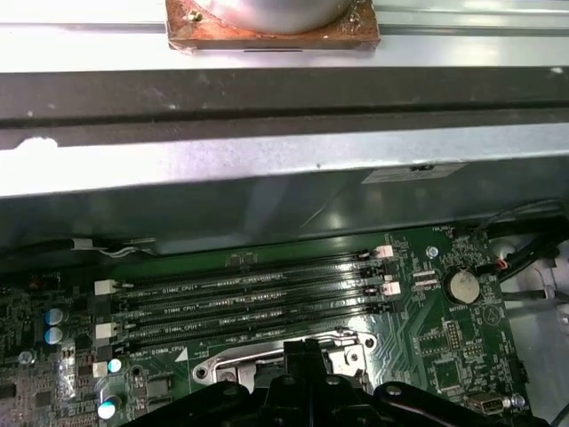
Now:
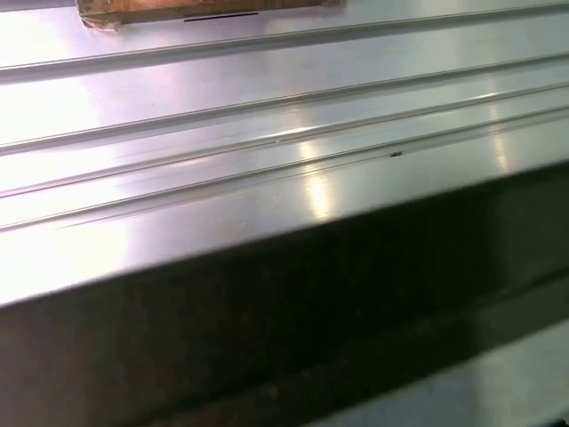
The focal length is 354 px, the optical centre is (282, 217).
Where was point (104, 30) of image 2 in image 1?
[183, 52]
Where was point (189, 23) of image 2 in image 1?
[247, 53]
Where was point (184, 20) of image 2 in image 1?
[244, 51]
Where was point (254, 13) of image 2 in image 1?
[299, 50]
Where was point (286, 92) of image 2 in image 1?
hidden
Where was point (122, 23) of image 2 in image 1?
[197, 48]
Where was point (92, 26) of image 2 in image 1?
[175, 48]
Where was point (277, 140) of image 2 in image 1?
hidden
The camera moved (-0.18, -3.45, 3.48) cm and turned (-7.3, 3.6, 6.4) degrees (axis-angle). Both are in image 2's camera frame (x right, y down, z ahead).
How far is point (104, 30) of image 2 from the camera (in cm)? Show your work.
Same point in image 1: (183, 52)
Lens distortion: small
Without the rotation = (183, 52) rotated by (7.3, -3.6, -6.4) degrees = (128, 4)
Parallax in y = 4 - 30 = -26 px
Pixels from centre = 4 - 217 = -213 px
Depth = (focal length * move down - pixels from centre * move ahead) / parallax = (354 * (-3.45) - (-213) * 3.48) / (-26) = (-1221.3 - (-741.24)) / (-26) = -480.06 / (-26) = 18.5 cm
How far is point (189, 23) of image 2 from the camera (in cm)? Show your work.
Same point in image 1: (247, 53)
Lens distortion: small
Without the rotation = (247, 53) rotated by (7.3, -3.6, -6.4) degrees = (199, -1)
Parallax in y = -1 - 23 = -24 px
Pixels from centre = -1 - 217 = -218 px
Depth = (focal length * move down - pixels from centre * move ahead) / parallax = (354 * (-3.45) - (-218) * 3.48) / (-24) = (-1221.3 - (-758.64)) / (-24) = -462.66 / (-24) = 19.3 cm
